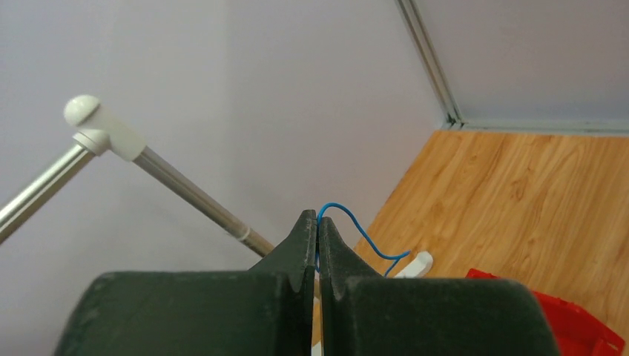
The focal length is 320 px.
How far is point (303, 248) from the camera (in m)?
0.099
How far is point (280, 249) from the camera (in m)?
0.100
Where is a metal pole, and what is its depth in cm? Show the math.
Location: (18, 211)
Edge pixels: (31, 182), (47, 199)
Size in pixels = sqrt((47 - 31)^2 + (199 - 182)^2) = 23 px
True size ≈ 1.7 cm
Depth = focal length * true size / size in pixels = 320 * 1.7 / 23 = 23.7 cm
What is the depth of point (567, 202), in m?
0.559
